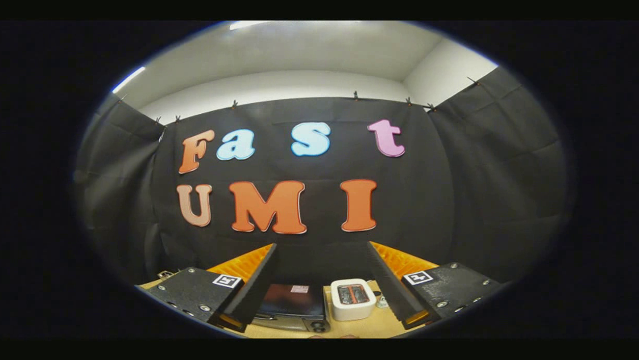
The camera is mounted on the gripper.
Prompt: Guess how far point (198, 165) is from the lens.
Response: 82.6 cm

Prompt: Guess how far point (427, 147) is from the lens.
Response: 95.0 cm

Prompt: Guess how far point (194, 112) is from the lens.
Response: 180.2 cm

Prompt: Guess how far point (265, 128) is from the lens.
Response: 90.2 cm

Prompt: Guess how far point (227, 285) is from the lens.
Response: 6.5 cm

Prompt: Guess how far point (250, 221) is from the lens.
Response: 77.9 cm

